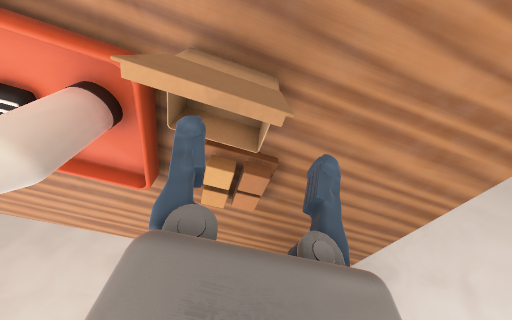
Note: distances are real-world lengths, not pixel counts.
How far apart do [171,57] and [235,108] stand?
0.100 m

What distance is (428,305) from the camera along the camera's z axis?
154.5cm

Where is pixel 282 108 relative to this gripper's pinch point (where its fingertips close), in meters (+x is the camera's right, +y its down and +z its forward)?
(0.017, -0.031, 0.014)

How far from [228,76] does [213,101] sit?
7.0 centimetres

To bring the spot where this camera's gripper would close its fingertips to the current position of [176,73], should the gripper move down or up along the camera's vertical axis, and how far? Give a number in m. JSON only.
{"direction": "up", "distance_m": 0.052}

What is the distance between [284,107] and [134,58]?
0.111m

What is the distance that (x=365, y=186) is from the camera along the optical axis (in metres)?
0.396

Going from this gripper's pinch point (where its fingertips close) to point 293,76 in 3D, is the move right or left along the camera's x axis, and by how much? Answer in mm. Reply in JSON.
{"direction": "right", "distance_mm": 50}

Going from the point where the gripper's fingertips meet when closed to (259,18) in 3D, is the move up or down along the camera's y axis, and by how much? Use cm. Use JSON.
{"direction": "up", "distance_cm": 16.3}

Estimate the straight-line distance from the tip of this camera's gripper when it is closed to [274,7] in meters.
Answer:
0.194

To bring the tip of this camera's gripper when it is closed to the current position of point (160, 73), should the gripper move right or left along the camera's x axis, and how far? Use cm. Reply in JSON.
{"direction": "left", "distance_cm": 6.5}

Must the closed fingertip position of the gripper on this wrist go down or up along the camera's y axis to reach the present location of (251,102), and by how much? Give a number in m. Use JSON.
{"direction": "up", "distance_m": 0.032}

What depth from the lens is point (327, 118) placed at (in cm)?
29.9

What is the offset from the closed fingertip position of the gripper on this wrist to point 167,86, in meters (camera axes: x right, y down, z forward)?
(-0.063, -0.042, 0.000)

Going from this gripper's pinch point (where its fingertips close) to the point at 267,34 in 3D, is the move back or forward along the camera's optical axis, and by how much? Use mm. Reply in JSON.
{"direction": "forward", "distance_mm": 108}

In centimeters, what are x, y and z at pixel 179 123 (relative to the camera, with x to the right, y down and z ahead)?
(-4.2, -2.0, 10.1)

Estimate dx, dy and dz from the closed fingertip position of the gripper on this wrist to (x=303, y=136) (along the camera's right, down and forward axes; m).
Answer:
(0.081, -0.034, 0.201)

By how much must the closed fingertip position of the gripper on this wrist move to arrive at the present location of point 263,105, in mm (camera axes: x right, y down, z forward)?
(2, -31, 6)

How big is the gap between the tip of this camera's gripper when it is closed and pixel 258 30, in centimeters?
18.7

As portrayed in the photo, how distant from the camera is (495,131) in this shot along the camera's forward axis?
296 millimetres
